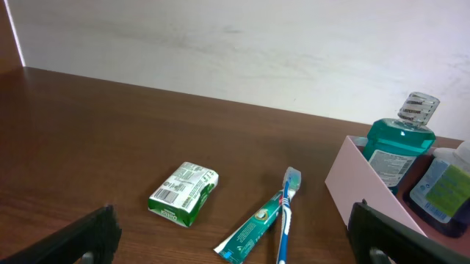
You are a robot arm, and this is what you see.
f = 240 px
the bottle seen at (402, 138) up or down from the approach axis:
Down.
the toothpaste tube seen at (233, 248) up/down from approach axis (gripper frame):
Down: 0.154 metres.
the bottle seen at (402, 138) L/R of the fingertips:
Right.
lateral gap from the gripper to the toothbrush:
Right: 0.082 metres.
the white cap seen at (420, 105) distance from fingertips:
0.296 metres.
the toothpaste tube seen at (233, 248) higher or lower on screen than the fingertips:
Lower.
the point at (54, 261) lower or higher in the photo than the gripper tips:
Lower.
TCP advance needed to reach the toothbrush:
0.208 metres.
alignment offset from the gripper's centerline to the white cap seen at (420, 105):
Right: 0.221 metres; down: 0.023 metres.
